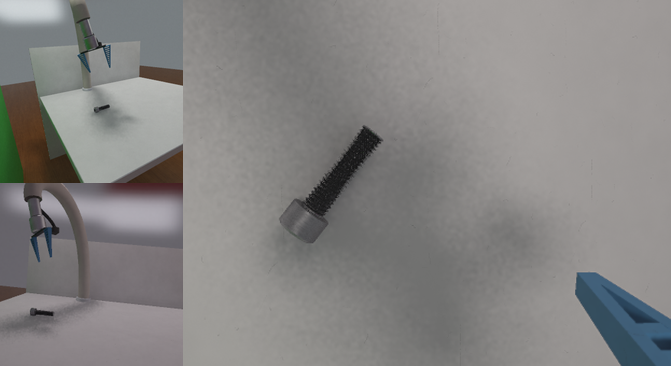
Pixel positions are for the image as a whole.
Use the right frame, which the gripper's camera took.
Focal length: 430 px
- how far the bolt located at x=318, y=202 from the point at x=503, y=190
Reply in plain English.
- Estimated: 15.6 cm.
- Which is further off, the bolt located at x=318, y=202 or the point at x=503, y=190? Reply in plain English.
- The point at x=503, y=190 is further away.
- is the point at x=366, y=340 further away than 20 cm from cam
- Yes
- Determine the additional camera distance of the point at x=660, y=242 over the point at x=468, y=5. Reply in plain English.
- By about 7.0 cm.
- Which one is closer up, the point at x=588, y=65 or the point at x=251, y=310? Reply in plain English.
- The point at x=251, y=310, I think.
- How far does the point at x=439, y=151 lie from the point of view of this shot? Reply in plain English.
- It's roughly 35.0 cm from the lens.
